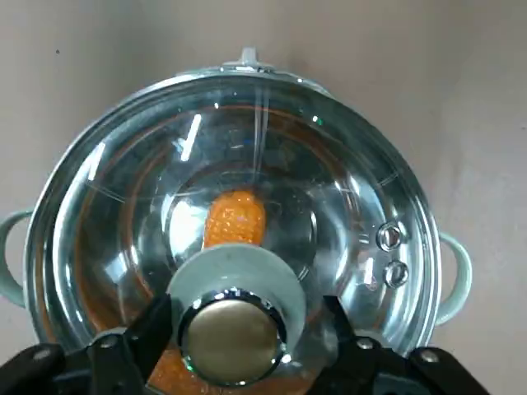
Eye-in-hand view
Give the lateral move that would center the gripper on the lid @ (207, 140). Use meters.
0.029 meters to the left
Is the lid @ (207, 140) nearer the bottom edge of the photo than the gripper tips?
no
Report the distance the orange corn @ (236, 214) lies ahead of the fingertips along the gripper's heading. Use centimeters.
5.9 centimeters
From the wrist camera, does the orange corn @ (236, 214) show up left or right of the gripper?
left
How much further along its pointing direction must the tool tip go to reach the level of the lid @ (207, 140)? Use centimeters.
5.7 centimeters
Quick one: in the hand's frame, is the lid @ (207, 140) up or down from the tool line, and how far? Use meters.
0.083 meters up
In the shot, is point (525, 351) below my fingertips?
yes
